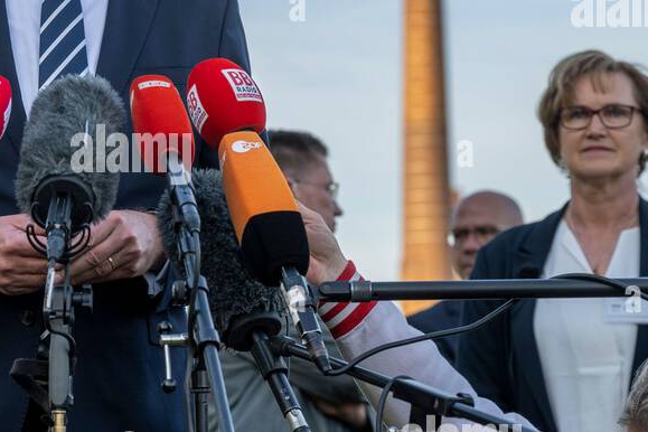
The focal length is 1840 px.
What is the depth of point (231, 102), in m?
3.355
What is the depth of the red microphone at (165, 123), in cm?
335.7
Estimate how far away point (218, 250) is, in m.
3.242
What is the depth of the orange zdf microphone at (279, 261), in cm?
294.1
